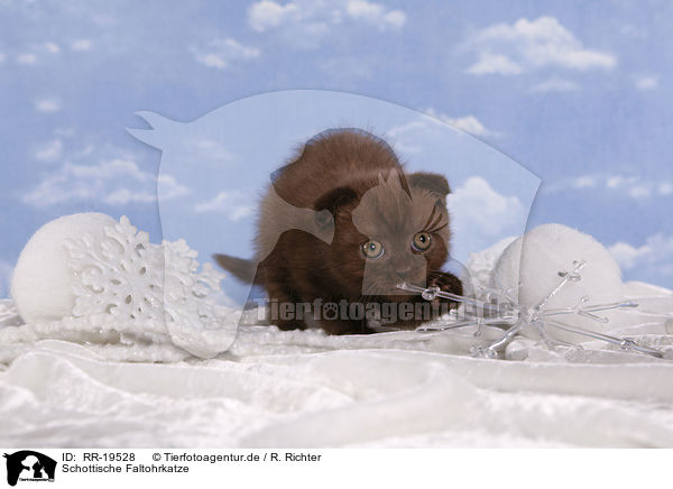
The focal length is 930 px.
Checking: how far is the silver glitter snowflake near x=526, y=316 from my camera right now, in millimetres? Leave out the unit.
638
distance camera the white decorative ball near x=551, y=267
[millimetres] Leave out the unit.
648
Estimate depth: the kitten near x=349, y=237. [millimetres] Leave out the unit.
627
Please tell me the depth of point x=234, y=132 as seen from the camera. [millimetres] Leave out the unit.
655
Give the depth of point x=460, y=134 relative to the camera. [millimetres] Leave out the unit.
670
what is distance of point x=42, y=333 to the camera
[millimetres] Leave out the unit.
647
How much distance lies between the kitten near x=349, y=237 and the silver glitter snowflake near x=526, y=316, point to point, in millimetres? Leave out the unit.
134
